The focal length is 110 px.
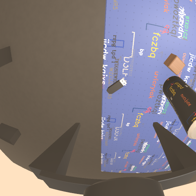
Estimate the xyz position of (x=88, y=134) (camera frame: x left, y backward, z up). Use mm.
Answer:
(128, -1337, -448)

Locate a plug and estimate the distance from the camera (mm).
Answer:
[116, 86], 231 mm

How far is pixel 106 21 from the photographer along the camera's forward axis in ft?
0.566

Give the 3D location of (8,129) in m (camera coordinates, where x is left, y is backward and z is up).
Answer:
(1.710, -1.614, -0.586)

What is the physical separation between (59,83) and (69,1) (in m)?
0.719

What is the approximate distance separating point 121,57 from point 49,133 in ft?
5.284

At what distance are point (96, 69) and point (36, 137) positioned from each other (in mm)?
1584

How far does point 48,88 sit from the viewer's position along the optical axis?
3.499 ft

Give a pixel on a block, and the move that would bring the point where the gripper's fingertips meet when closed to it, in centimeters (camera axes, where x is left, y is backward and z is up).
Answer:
[174,63], offset (-11.0, -1.5, 9.9)

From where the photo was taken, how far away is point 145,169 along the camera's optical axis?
1.451 feet

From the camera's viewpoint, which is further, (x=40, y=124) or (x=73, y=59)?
(x=40, y=124)

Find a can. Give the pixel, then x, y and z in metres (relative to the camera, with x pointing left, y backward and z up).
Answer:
[189, 107], at (-0.127, -0.120, -0.014)

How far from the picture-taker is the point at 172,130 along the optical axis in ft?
0.929

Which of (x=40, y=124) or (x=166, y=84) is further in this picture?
(x=40, y=124)

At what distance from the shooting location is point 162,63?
0.194 m

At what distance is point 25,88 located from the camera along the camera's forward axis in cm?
112.3

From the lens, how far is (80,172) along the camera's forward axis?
2.212 m

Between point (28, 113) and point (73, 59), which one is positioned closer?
point (73, 59)

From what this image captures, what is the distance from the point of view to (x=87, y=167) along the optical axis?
1.943m

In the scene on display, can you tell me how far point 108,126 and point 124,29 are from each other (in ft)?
0.797
